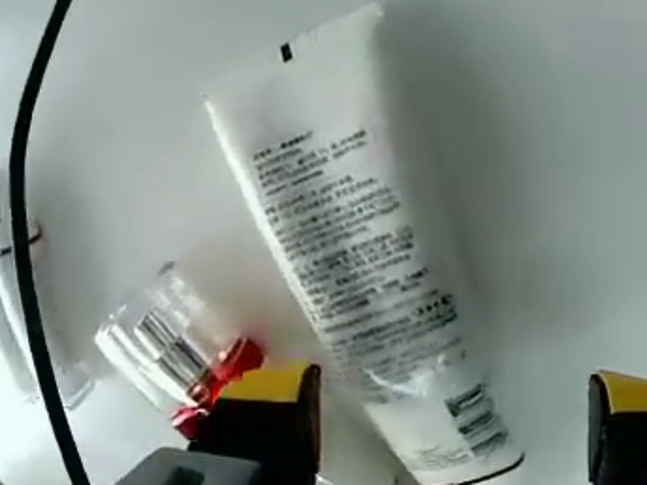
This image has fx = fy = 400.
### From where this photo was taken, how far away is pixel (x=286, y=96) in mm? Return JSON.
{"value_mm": 105}

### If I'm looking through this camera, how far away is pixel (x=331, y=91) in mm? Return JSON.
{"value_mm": 101}

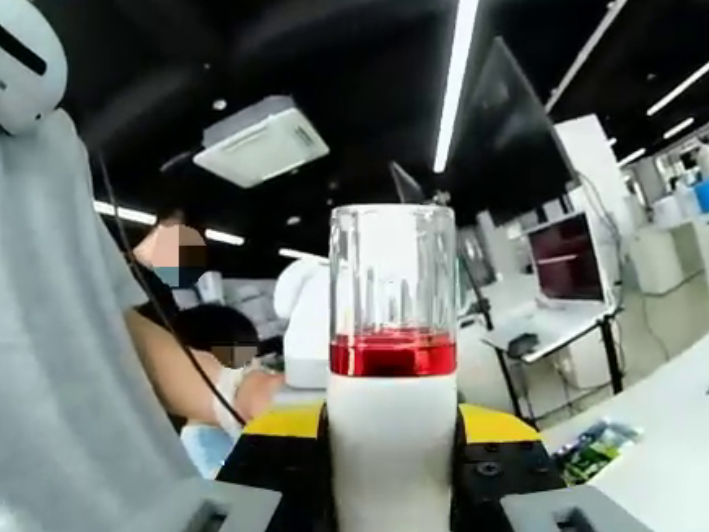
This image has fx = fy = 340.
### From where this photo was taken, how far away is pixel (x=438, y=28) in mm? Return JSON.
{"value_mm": 2091}

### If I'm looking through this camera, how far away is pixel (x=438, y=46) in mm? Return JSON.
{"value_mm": 2288}

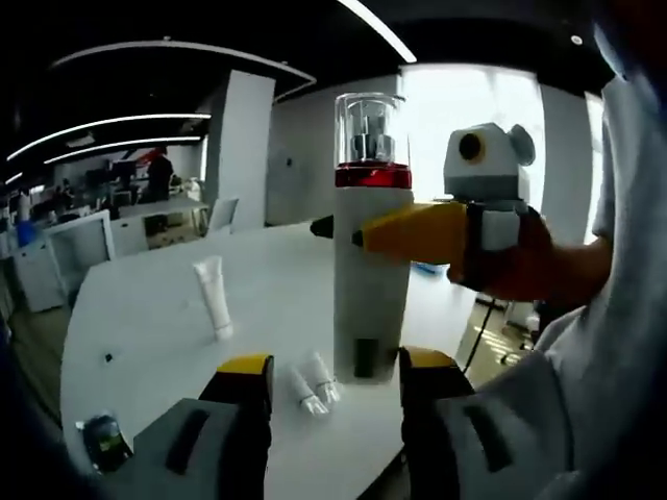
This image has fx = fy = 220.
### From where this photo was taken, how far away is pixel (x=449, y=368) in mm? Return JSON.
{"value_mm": 79}

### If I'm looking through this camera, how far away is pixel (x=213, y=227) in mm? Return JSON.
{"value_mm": 1574}

